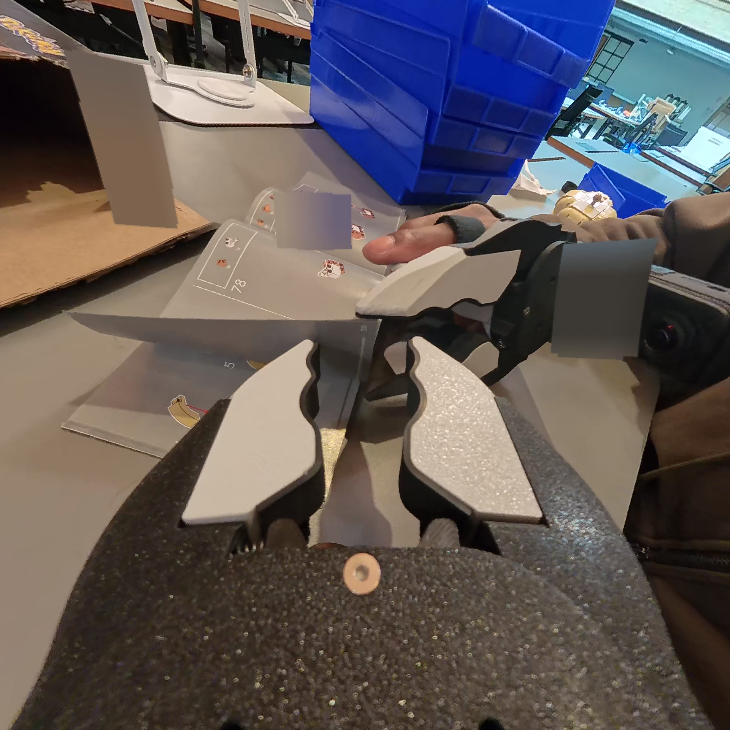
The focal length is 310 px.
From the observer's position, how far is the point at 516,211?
1.704 ft

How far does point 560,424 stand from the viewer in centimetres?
24.1

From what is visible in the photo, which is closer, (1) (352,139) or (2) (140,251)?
(2) (140,251)

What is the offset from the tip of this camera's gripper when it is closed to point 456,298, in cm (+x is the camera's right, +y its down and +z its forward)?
(4.5, -2.3, 0.6)

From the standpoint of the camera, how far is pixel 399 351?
20.2 cm

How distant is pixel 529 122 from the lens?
14.69 inches

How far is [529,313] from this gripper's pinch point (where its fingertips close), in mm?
106

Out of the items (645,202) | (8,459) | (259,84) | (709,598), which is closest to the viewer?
(8,459)

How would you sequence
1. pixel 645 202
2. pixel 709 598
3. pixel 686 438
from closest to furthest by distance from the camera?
pixel 709 598, pixel 686 438, pixel 645 202

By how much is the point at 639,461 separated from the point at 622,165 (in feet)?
7.312

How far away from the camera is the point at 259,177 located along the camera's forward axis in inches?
13.08

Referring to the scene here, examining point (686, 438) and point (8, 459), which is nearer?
point (8, 459)

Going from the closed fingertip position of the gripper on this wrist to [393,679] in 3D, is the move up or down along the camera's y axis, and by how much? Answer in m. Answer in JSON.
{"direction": "down", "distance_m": 0.050}

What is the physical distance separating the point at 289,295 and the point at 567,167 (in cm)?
162.4

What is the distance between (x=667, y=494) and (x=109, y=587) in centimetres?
31.6

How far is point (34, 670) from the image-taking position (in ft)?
0.325

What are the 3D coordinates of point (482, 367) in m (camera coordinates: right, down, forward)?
(0.074, 0.002, 0.192)

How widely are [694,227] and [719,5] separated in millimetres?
7385

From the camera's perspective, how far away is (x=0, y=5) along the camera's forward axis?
0.711 feet

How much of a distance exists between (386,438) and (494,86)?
0.378m

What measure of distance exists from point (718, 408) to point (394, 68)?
434 millimetres

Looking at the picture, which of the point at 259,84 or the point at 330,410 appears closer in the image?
the point at 330,410

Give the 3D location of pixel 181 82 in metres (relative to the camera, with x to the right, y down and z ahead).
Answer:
(-0.241, -0.372, 0.403)

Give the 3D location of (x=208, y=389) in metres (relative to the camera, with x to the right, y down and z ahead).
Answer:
(-0.087, 0.013, 0.171)

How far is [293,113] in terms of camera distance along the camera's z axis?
0.470m

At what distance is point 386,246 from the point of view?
164 millimetres

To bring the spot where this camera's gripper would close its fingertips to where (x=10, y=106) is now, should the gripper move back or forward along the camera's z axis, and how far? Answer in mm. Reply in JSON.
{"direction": "forward", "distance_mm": 117}
